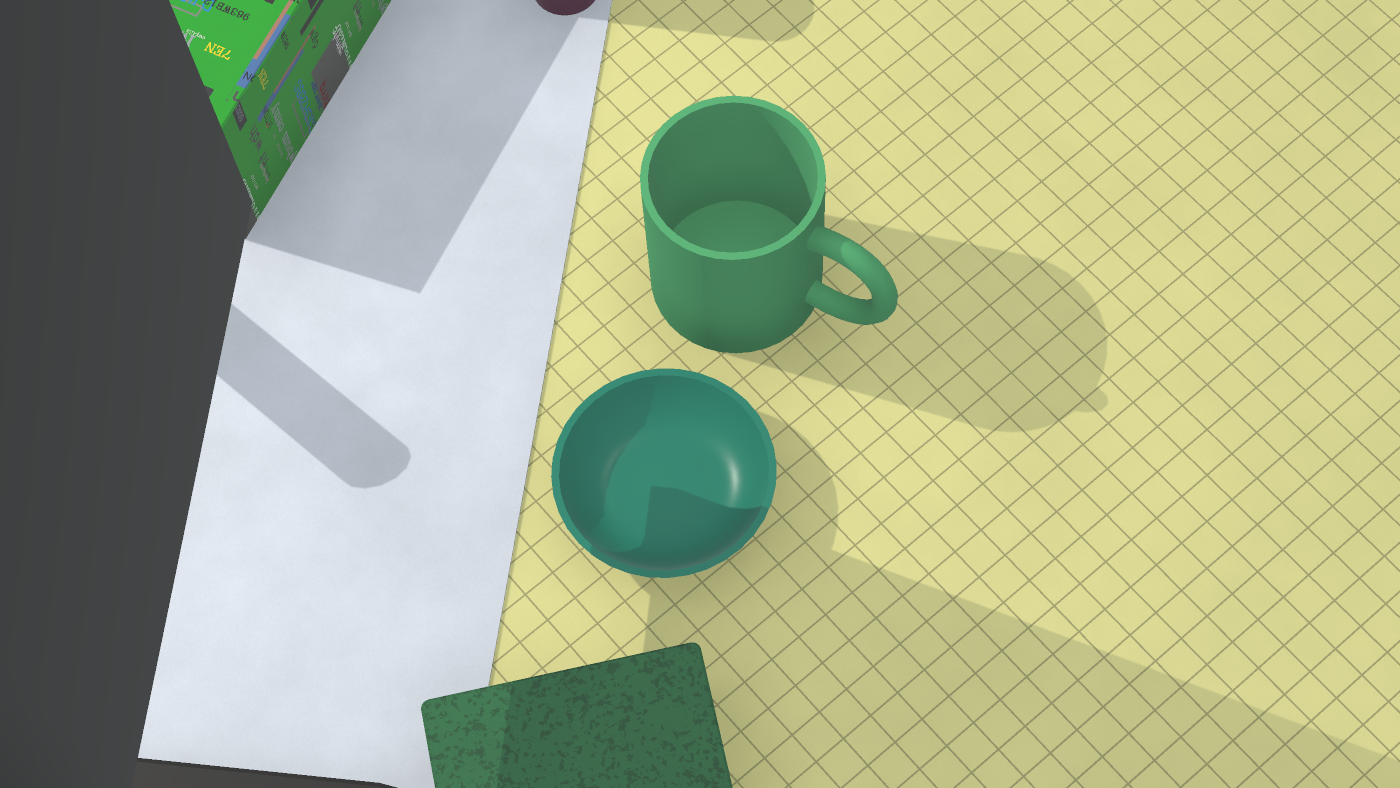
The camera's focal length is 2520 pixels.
- Find the depth of the mug at <744, 204>. I need it in centimeters. No need to be exact. Say it as you would aloud.
- One hundred three centimetres
- What is the depth value of the spot at <1037, 602> in centimeters? No need to be exact. Say it as you would aloud.
- Ninety-six centimetres
- Is the spot at <790, 218> more distant from the camera than 66 centimetres? Yes or no?
- Yes
- Find the distance between the spot at <686, 469> and the camera. I need it in centimeters. No need to be exact. Say it as you would aloud.
- Ninety-eight centimetres
- What distance is there between the bowl at <664, 473> and the mug at <744, 204> in centimeters? No need to be exact. Say it as you would aloud.
- Twelve centimetres
- Camera-to-bowl at <664, 473> range in centimeters? No need to be exact. Say it as you would aloud.
- Ninety-eight centimetres
- Tell me how far into the scene the spot at <588, 445> sits, measured from the camera. I need it in centimeters. No need to be exact. Say it as you would aloud.
- Ninety-eight centimetres
- Need depth of the spot at <324, 263> from the camera. I need it in centimeters. No need to be exact. Say it as you would aloud.
- One hundred three centimetres
